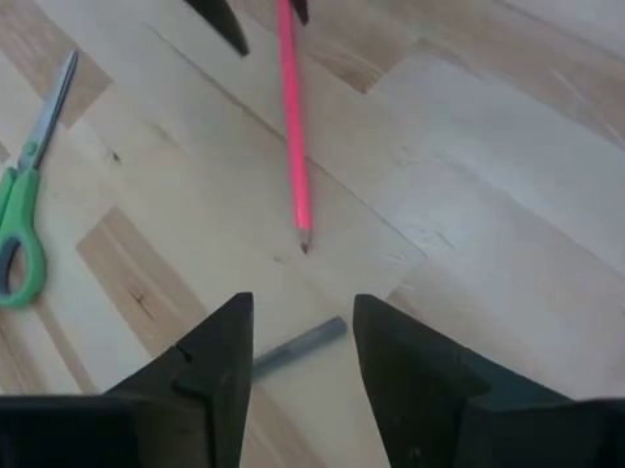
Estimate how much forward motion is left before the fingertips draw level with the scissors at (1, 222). 16.5 cm along the approach axis.
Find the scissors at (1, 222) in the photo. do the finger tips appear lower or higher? The finger tips are lower in the photo.
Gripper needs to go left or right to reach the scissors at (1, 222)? Left, that's it.
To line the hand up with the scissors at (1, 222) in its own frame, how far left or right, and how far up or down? Go 18.3 cm left and 3.2 cm down.
